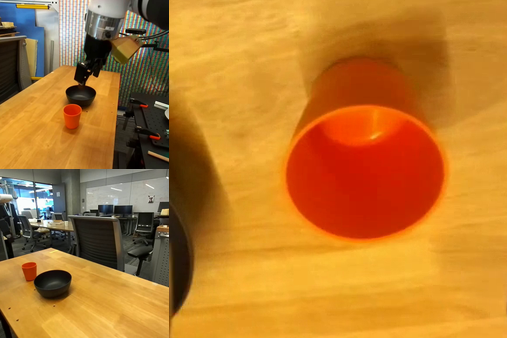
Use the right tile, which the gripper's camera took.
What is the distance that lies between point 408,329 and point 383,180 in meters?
0.166

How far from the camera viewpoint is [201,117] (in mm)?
400

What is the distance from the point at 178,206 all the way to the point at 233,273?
0.119m

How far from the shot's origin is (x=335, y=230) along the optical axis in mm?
345

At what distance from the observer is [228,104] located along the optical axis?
395 millimetres

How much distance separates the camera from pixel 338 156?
39.7 centimetres

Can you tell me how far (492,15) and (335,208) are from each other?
133 millimetres

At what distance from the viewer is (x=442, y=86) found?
0.389 metres

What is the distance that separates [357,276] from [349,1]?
0.654 ft

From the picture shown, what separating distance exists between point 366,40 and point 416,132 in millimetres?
60

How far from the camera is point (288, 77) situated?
38.5 cm

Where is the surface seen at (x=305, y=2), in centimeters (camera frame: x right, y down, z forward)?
(-1.9, -9.3, 36.2)

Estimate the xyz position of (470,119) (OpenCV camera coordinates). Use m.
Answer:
(0.076, -0.029, 0.400)

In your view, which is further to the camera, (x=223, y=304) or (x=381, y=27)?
(x=223, y=304)

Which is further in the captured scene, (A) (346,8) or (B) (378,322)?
(B) (378,322)

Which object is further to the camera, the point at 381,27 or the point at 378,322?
the point at 378,322

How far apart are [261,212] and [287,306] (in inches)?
3.54

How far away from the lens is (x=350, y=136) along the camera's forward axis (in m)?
0.404

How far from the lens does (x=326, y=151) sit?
39.6 centimetres

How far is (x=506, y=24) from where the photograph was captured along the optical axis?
370 millimetres

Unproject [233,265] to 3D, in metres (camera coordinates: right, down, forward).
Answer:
(-0.077, 0.072, 0.464)
